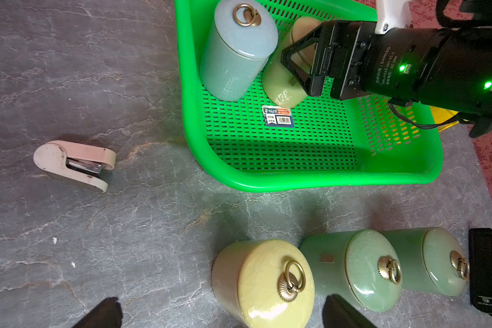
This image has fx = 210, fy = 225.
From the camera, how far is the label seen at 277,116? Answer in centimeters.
34
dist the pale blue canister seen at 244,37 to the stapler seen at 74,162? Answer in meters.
0.22
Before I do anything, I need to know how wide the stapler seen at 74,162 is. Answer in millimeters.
37
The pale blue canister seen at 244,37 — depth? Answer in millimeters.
232
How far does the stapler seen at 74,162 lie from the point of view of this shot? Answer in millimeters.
215
